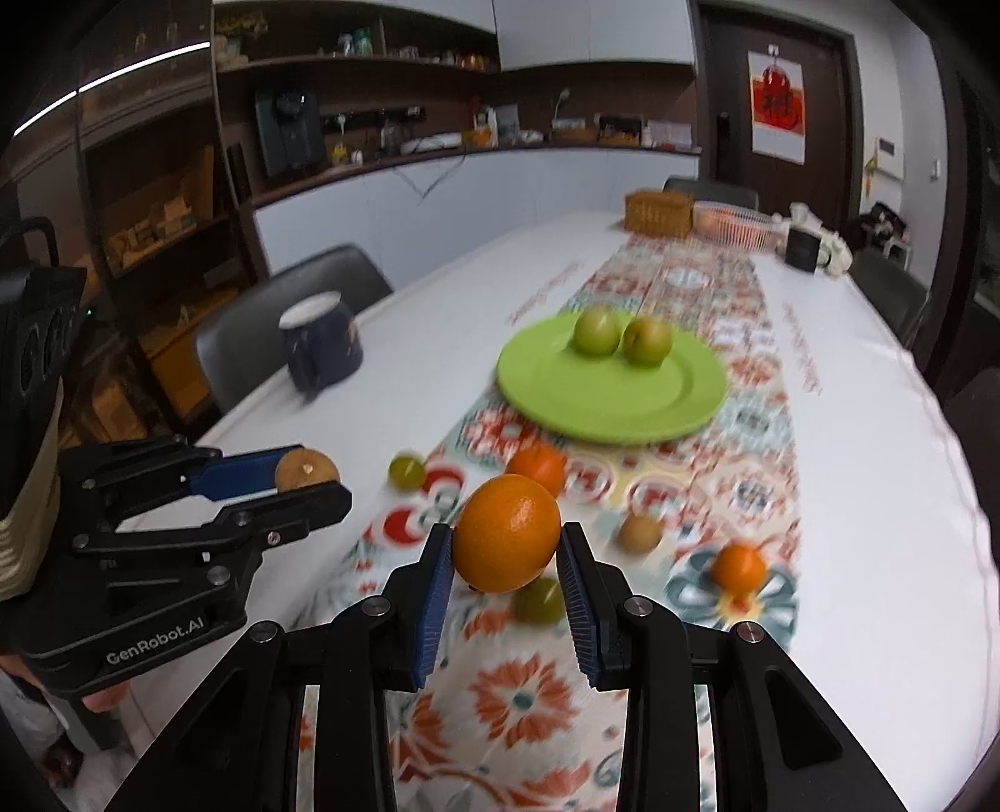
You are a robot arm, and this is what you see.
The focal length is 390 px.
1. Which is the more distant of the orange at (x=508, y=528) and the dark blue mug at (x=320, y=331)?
dark blue mug
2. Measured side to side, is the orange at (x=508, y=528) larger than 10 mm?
Yes.
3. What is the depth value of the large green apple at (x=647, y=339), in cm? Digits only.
33.5
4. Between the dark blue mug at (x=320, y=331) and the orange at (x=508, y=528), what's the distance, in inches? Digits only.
13.6
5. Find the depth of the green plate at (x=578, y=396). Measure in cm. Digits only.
33.3
